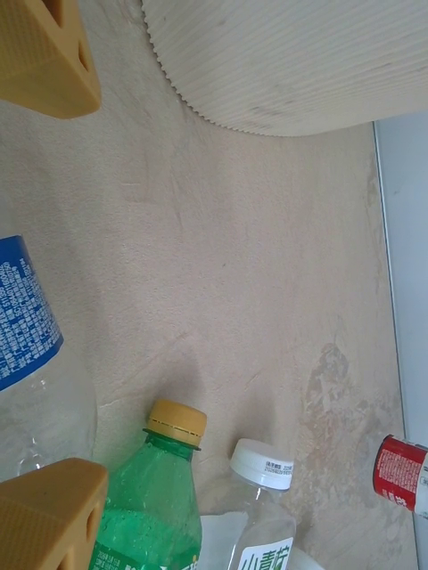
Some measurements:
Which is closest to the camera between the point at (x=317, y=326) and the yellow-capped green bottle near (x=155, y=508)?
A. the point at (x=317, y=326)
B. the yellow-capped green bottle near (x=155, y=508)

B

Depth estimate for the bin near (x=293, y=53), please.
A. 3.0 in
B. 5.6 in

B

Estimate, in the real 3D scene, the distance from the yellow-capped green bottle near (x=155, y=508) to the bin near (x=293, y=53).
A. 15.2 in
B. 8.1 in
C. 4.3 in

B

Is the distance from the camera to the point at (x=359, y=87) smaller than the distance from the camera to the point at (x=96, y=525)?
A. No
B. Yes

A

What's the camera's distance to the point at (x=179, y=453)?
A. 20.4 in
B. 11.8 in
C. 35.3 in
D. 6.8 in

D

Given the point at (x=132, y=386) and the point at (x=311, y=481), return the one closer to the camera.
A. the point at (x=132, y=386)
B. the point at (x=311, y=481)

A

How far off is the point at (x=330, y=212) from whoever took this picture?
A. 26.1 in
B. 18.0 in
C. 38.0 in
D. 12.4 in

D

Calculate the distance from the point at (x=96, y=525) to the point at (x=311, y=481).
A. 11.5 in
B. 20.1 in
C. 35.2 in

A

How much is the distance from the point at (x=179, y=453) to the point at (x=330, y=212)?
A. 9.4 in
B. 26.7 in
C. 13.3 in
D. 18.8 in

A

